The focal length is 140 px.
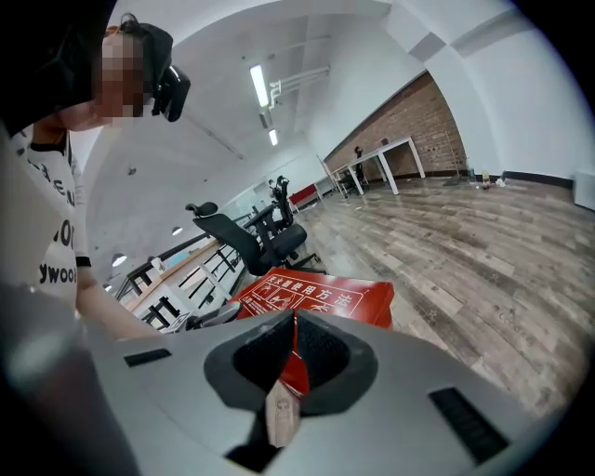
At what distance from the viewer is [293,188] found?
5689 mm

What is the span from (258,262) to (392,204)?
1868 mm

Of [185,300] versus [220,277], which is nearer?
[185,300]

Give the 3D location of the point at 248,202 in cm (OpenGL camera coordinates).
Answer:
(-199.5, 160.7, -553.6)

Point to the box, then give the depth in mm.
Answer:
(316, 296), 255 mm

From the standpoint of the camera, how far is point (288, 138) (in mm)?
5251

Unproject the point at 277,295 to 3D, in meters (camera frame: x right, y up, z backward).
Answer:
(-0.045, -0.127, -0.315)

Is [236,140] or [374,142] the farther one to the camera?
[236,140]

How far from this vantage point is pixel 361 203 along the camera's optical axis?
247.2 cm

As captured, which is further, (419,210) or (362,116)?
(362,116)

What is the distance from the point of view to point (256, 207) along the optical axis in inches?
222.26

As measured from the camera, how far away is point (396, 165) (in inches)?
91.50

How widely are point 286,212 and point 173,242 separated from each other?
6406mm

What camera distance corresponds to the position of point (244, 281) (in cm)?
210.0

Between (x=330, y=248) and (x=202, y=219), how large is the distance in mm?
1313

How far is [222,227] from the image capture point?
3.621 feet

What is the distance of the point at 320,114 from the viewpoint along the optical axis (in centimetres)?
339.8

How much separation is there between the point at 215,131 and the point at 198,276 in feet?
12.489
